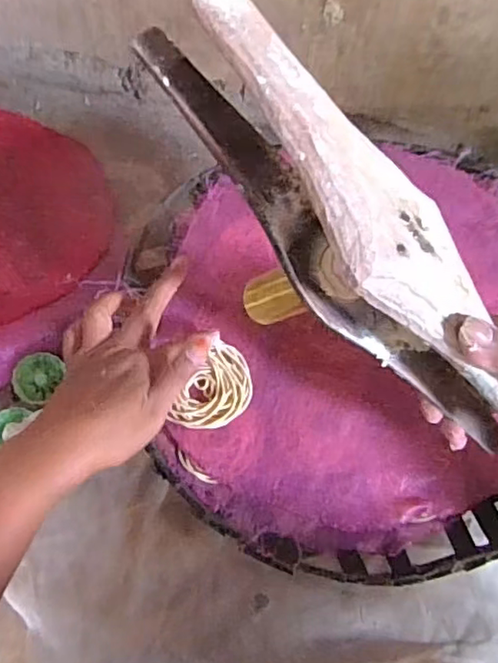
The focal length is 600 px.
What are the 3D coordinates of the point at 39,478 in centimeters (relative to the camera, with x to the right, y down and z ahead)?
(-12.7, 8.9, 35.7)

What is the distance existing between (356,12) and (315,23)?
51 millimetres

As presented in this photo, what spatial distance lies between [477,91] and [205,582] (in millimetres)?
698

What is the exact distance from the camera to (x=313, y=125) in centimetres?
29.7

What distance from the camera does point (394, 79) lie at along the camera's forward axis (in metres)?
0.827

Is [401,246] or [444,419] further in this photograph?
[444,419]

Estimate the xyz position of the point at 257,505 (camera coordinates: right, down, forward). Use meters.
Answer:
(0.006, 0.129, 0.438)

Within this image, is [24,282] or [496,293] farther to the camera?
[24,282]

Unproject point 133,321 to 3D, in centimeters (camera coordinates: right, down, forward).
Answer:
(-8.2, -0.6, 43.2)

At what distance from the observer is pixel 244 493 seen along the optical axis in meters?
0.440

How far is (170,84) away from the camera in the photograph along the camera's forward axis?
328 mm

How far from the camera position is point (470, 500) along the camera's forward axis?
44.4 centimetres

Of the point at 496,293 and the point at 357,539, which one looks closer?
the point at 357,539

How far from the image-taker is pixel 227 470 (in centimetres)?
44.8

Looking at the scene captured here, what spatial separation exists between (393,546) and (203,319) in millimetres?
234

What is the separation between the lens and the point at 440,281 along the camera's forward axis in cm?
32.1

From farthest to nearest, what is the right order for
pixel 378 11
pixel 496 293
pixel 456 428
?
1. pixel 378 11
2. pixel 496 293
3. pixel 456 428

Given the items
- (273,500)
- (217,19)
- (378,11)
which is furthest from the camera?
(378,11)

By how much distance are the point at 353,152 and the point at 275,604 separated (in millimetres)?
351

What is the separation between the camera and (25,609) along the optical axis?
475mm

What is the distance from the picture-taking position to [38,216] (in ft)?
2.719

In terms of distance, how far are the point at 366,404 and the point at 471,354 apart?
16.0 cm

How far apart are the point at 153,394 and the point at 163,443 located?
0.251 feet
